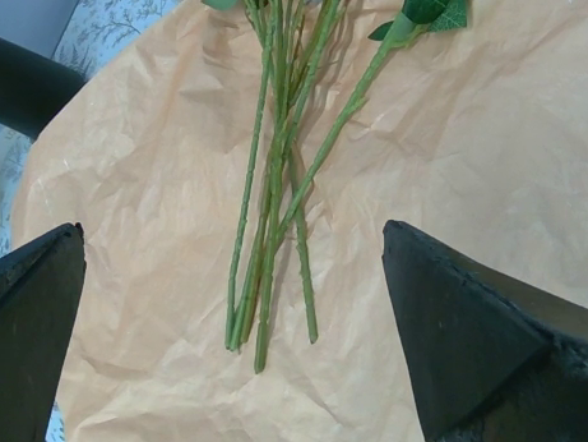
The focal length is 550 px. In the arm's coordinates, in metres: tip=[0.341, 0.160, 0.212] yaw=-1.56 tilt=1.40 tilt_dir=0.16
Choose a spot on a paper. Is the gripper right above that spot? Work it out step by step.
Paper: pixel (559, 133)
Spot straight below the gripper: (477, 326)
Offset right in the image ≈ 0.061 m
Offset up in the image ≈ 0.082 m
Image right, in the arm's axes = (cos(yaw), sin(yaw)) = (cos(-1.56), sin(-1.56)) = (0.011, -1.000)
Image up, in the arm's axes = (-sin(yaw), cos(yaw)) = (1.000, 0.011)
Move = offset right × image right + offset up × image up = 0.061 × (0.011, -1.000) + 0.082 × (1.000, 0.011) = (0.083, -0.060) m
Goal = tip + move = (0.341, 0.160) + (0.083, -0.060) = (0.424, 0.100) m
Distance to move = √(0.083² + (-0.060)²) = 0.102 m
Lined up (within 0.02 m)? 0.102 ≥ 0.02, so no
